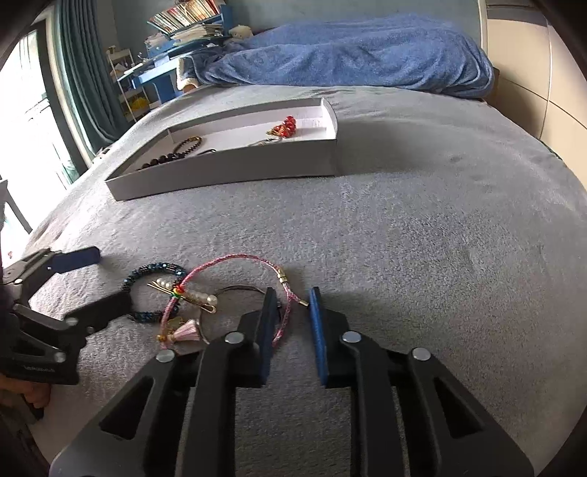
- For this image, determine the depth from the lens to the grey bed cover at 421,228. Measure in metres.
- It's 0.147 m away.
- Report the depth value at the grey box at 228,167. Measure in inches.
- It's about 7.9 in away.
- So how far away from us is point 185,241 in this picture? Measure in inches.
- About 6.6 in from the camera.
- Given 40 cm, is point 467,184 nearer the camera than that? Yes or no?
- Yes
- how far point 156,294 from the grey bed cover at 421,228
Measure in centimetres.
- approx 19.7 cm
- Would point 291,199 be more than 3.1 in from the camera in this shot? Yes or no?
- Yes
